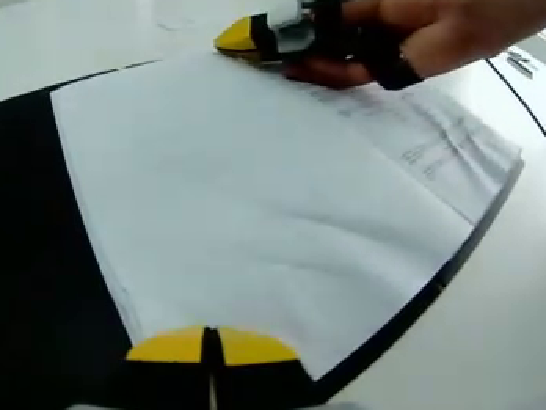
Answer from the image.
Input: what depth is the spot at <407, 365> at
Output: Approximately 5.1 in
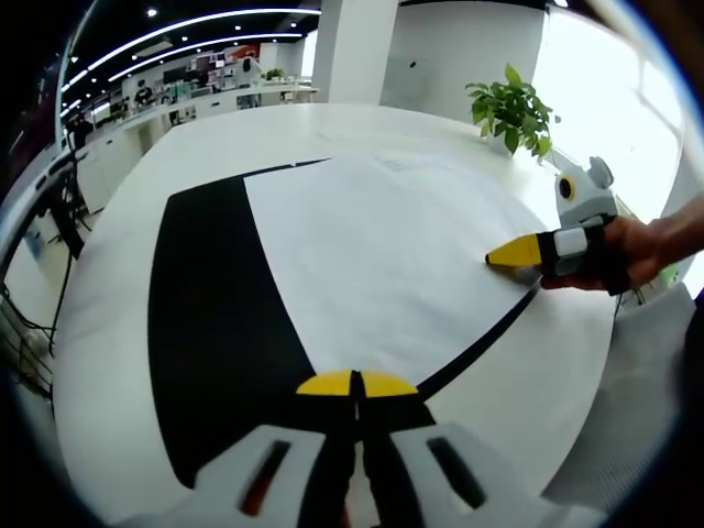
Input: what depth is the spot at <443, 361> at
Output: Approximately 5.2 in
